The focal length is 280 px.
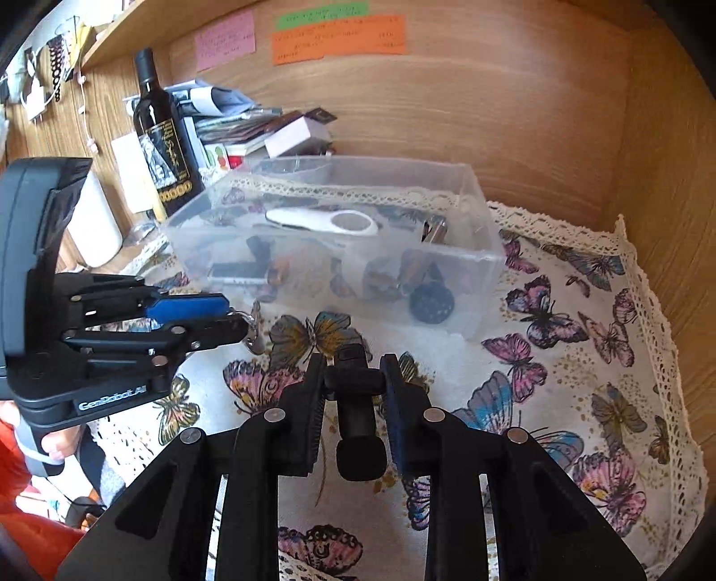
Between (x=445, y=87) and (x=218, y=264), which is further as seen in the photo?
(x=445, y=87)

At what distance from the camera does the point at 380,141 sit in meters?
0.358

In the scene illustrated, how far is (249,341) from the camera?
0.194m

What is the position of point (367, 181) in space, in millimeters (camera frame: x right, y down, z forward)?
(19, -137, 309)

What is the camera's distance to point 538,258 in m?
0.239

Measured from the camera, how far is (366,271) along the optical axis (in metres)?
0.169

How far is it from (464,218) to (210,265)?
234mm

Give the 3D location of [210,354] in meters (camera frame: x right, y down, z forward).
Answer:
(-0.106, 0.044, 0.187)

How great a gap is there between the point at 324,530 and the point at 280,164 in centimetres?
34.2

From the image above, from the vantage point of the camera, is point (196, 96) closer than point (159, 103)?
No

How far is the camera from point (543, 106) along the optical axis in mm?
225

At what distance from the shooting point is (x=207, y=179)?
0.352 metres

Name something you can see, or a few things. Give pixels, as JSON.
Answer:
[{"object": "key ring", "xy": [254, 324]}]

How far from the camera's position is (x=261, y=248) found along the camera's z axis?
0.175 m

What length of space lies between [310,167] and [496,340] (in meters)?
0.264

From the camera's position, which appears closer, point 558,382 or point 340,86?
point 558,382

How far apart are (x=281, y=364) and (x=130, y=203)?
46.0 cm

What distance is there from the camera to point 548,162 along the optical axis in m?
0.274
